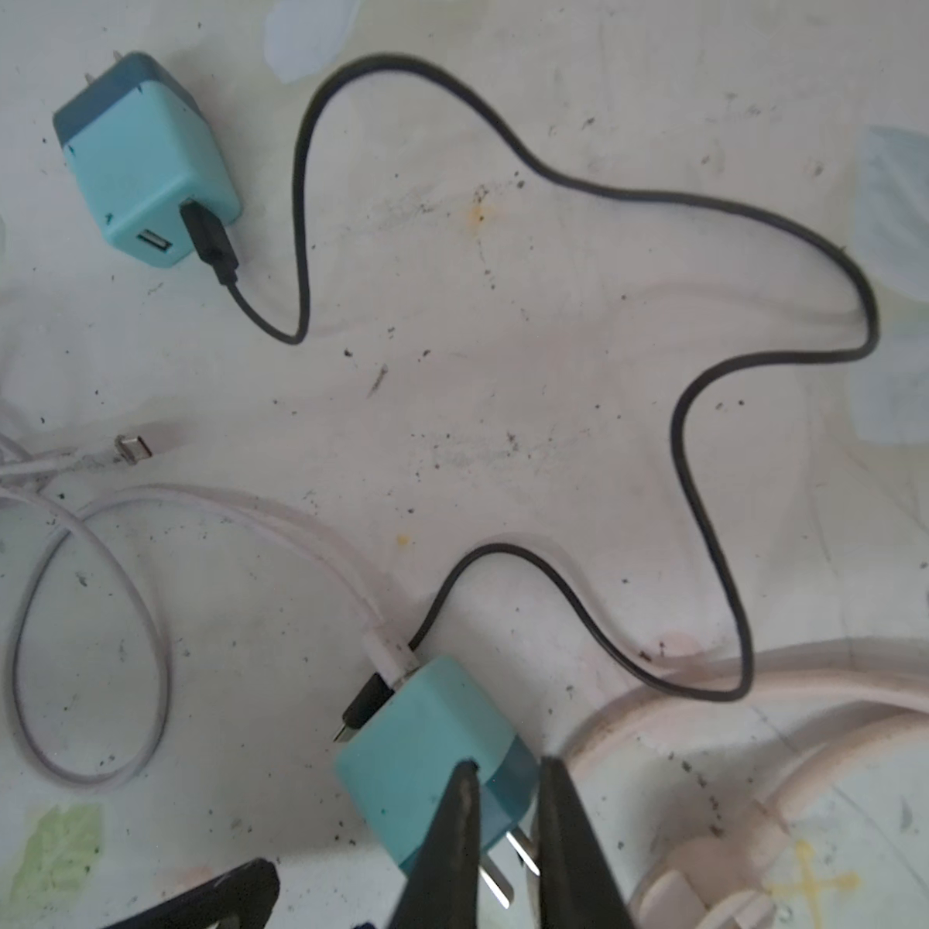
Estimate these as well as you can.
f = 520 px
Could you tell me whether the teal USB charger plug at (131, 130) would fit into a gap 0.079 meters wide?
Yes

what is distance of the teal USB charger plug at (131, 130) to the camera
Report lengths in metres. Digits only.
0.163

